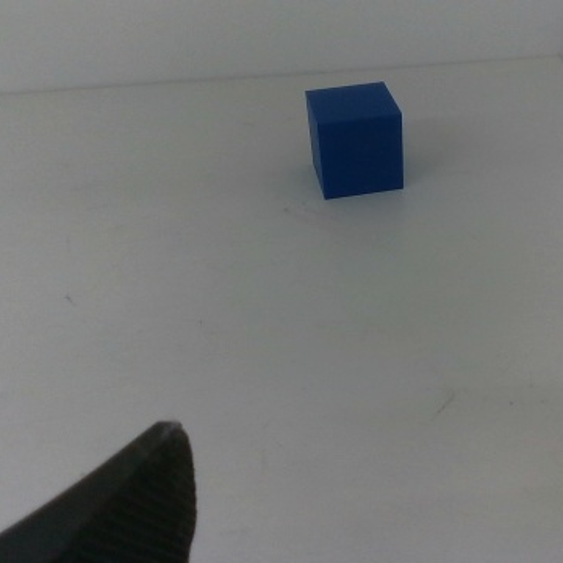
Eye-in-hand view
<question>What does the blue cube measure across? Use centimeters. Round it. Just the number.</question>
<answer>6</answer>
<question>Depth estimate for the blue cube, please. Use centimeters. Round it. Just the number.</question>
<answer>42</answer>
